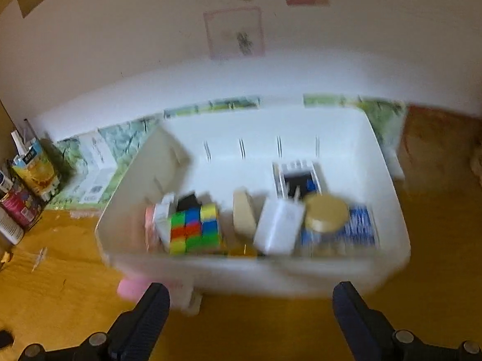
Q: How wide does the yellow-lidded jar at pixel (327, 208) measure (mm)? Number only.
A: 47
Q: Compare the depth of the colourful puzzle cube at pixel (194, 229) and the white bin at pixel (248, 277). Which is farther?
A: colourful puzzle cube
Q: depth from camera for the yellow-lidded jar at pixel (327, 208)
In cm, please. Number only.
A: 25.8
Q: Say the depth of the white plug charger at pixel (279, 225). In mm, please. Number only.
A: 242
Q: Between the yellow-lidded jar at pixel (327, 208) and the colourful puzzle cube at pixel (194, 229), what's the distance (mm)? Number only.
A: 140
